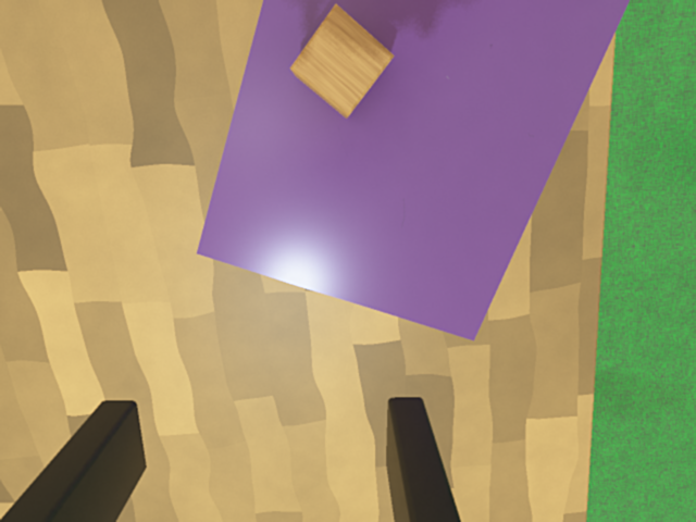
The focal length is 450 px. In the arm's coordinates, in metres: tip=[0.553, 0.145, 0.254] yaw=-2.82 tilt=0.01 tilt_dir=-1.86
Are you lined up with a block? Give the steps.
Block: pixel (340, 61)
Going straight down, the gripper lands at: (315, 215)
Error right in the picture ≈ 0.017 m
Error up in the picture ≈ 0.093 m
Picture right, in the arm's axes = (cos(yaw), sin(yaw)) = (cos(-2.82), sin(-2.82)) = (-0.949, -0.316)
Picture up, in the arm's axes = (-sin(yaw), cos(yaw)) = (0.316, -0.949)
Move = error right × picture right + error up × picture up = 0.017 × (-0.949, -0.316) + 0.093 × (0.316, -0.949) = (0.013, -0.094) m
Target = tip + move = (0.553, 0.145) + (0.013, -0.094) = (0.566, 0.051) m
Distance to move = √(0.013² + (-0.094)²) = 0.095 m
Lined up (within 0.02 m)? 0.095 ≥ 0.02, so no
